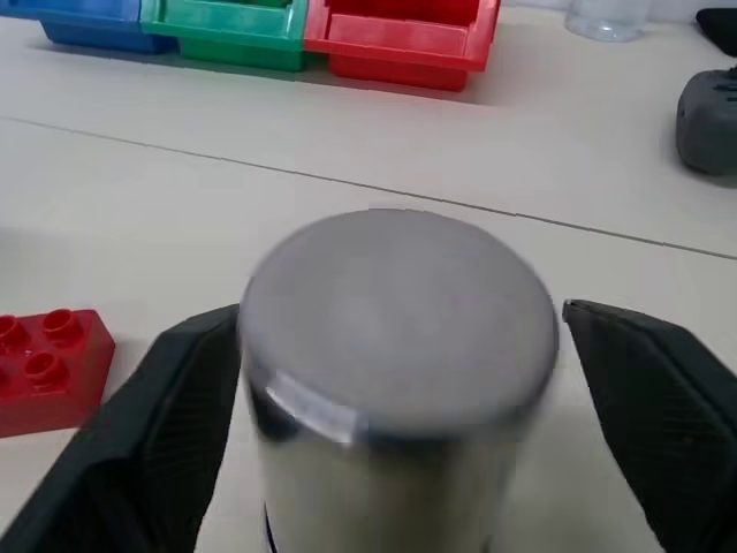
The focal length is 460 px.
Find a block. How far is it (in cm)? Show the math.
Position in the image: (58, 351)
Edges: (57, 310), (57, 429)
Apparent span = 429 − 310 = 119 px
Real span ≈ 3.5 cm
Distance = focal length × real span / apparent span = 460 × 3.5 / 119 = 13.5 cm
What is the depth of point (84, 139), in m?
0.26
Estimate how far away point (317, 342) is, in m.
0.07
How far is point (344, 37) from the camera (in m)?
0.29
